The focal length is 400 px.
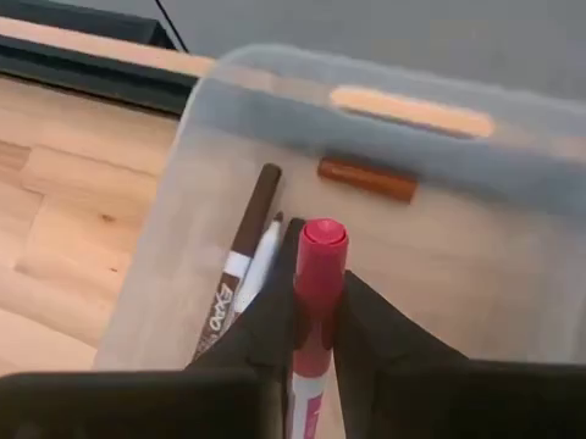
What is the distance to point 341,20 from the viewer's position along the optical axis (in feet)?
3.469

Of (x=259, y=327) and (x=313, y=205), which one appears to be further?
(x=313, y=205)

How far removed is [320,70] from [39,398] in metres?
0.121

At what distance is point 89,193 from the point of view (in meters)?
0.219

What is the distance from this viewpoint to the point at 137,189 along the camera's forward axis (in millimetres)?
216

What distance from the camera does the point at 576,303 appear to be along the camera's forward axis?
0.173m

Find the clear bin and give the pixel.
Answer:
(438, 183)

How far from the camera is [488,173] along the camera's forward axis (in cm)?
16.0

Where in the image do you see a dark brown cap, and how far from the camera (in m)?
(247, 238), 0.190 m

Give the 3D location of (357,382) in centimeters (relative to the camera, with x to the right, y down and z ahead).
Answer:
(1.2, 3.0, 7.4)

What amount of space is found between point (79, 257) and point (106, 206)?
0.032 m

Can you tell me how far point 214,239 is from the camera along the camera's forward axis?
0.672 ft

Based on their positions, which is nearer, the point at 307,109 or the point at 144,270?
the point at 307,109

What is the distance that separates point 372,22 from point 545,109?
3.451ft

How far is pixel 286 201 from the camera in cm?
19.9

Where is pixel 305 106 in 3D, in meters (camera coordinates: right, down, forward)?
(0.004, -0.041, 0.145)

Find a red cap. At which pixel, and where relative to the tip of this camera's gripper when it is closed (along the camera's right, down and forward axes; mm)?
[318,274], offset (1, -7, -25)

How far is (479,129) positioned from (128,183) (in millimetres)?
175

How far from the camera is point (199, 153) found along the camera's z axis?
216mm

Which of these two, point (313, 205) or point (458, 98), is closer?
point (458, 98)
